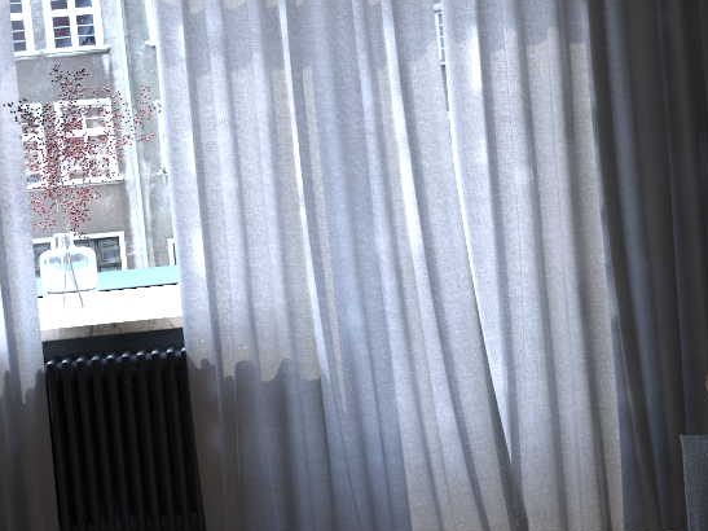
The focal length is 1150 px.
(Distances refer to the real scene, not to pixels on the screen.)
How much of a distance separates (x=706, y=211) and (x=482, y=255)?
74 cm

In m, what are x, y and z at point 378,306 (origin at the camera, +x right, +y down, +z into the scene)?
(0.07, 0.12, 3.53)

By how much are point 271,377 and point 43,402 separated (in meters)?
0.71

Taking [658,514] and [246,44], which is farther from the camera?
[658,514]

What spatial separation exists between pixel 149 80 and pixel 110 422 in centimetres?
114

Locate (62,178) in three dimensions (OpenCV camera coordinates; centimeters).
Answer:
(-98, -30, 384)

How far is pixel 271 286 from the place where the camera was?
3.54 meters

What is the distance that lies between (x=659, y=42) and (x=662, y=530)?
154 centimetres

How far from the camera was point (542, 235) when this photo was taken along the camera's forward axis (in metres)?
3.59

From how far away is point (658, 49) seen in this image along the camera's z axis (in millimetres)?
3561

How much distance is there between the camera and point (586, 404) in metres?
3.70

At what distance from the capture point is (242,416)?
359cm

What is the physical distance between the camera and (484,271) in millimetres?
3612

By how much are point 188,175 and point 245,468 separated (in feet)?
3.04

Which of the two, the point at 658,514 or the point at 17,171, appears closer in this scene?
the point at 17,171

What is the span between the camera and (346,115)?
11.4 ft

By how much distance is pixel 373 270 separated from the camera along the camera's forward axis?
3.52 metres

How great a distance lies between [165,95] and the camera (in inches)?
137

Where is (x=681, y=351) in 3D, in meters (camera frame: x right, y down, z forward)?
(1.04, 0.27, 3.69)

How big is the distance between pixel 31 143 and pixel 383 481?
1.61 metres
